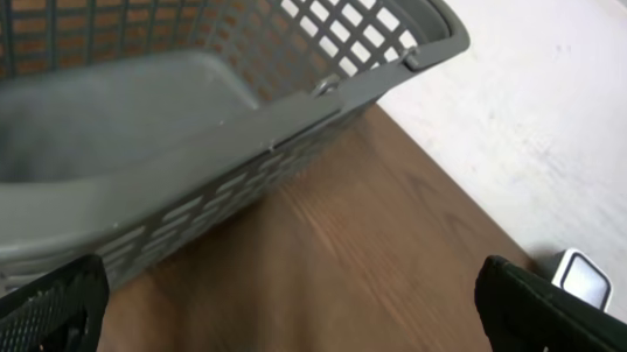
Input: Is the pointing axis of your fingers within 5 cm of the grey basket located at (x=322, y=25)? Return a boolean.
Output: true
Input: how far till the fingertips are even with the grey basket located at (x=322, y=25)
Roughly is fine.
Output: Approximately 37 cm.
